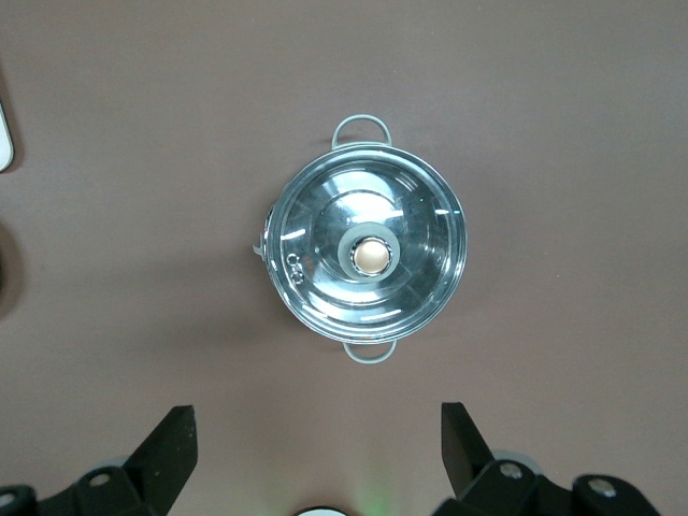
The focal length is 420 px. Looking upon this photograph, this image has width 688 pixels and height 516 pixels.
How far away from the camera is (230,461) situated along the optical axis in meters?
0.684

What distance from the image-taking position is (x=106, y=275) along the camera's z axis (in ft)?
2.036

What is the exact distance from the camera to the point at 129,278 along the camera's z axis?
0.623 meters

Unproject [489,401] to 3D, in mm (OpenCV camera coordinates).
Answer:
(236, 234, 684)

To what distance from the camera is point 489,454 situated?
0.374ft

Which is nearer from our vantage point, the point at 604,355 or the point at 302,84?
the point at 302,84

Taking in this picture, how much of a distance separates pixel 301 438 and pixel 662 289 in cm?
63.2

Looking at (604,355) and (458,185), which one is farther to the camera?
(604,355)

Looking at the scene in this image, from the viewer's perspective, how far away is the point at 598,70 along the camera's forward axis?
0.596 metres

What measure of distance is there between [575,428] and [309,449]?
0.452m

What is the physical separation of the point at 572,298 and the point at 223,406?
585mm

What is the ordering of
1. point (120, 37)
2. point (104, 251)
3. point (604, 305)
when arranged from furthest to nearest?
1. point (604, 305)
2. point (104, 251)
3. point (120, 37)

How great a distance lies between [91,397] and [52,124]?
1.364 feet

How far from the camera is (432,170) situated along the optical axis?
0.481 metres

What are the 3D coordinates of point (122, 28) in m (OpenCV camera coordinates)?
(-0.306, -0.315, 0.561)

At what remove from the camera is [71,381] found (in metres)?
0.648

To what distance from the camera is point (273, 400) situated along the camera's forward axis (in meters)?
0.668

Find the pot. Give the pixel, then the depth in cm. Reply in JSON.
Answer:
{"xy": [366, 254], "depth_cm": 44.3}
